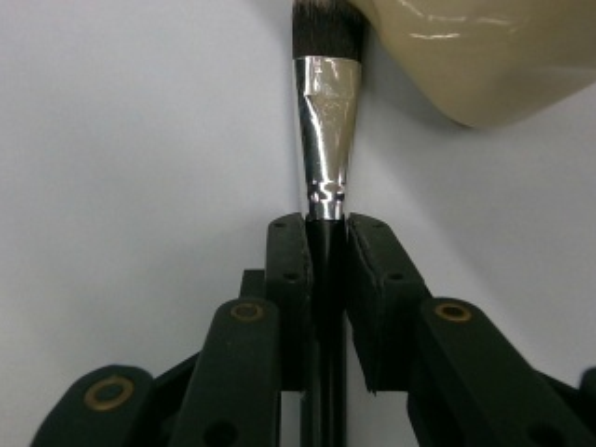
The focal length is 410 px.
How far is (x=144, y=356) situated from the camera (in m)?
0.10

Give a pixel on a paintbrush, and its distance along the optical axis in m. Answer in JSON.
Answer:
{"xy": [325, 131], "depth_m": 0.089}

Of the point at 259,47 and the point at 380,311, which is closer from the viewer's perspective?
the point at 380,311

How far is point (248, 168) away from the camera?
11.1cm

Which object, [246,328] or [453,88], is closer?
[246,328]

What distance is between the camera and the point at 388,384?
0.07 m

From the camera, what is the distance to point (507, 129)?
118mm

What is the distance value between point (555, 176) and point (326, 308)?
0.08 m

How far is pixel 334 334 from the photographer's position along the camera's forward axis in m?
0.09

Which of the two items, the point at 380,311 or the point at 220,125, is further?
the point at 220,125

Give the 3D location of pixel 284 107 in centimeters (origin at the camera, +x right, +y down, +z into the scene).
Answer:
(-0.4, -3.3, 11.4)

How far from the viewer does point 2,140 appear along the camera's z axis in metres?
0.11

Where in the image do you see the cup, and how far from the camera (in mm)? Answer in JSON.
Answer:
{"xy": [513, 45], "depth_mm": 75}

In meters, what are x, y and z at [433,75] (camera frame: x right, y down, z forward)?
(0.033, -0.036, 0.100)

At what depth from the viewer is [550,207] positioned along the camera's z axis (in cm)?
11.6

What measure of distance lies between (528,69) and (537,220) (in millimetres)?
52

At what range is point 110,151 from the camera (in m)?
0.11

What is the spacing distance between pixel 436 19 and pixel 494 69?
16 millimetres

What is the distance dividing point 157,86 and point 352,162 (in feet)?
0.19
